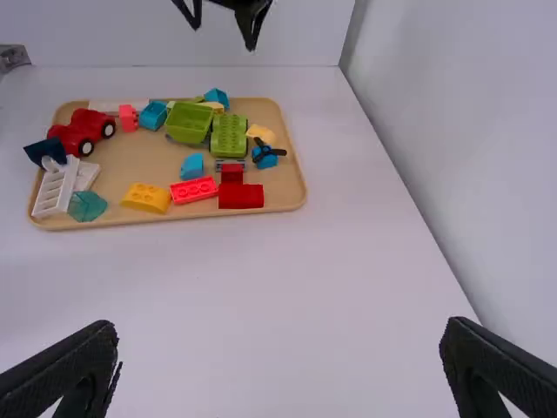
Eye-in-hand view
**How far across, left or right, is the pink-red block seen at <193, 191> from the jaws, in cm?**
left 12.6 cm

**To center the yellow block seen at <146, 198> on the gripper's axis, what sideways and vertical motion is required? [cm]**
left 18.2 cm, down 11.1 cm

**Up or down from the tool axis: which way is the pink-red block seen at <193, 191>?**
down

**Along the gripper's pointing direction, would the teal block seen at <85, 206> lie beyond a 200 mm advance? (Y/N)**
Y

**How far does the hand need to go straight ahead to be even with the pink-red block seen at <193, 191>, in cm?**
38.4 cm

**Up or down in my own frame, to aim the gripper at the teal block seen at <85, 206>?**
down

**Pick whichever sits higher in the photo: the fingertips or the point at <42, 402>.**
the fingertips

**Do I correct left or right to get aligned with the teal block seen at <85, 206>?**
left

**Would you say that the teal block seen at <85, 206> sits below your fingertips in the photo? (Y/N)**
N

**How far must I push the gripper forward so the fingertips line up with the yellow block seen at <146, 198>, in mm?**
350 mm

